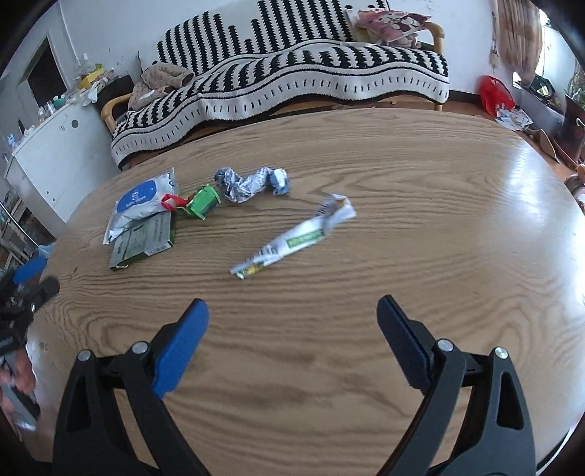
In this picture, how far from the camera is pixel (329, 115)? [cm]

roughly 32.8 centimeters

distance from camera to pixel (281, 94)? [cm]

roughly 71.9 centimeters

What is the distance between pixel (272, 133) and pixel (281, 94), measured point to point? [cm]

roughly 54.7 centimeters

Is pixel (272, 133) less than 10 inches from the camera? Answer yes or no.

no

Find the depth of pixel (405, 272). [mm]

roughly 157 millimeters

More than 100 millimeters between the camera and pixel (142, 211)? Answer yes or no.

yes

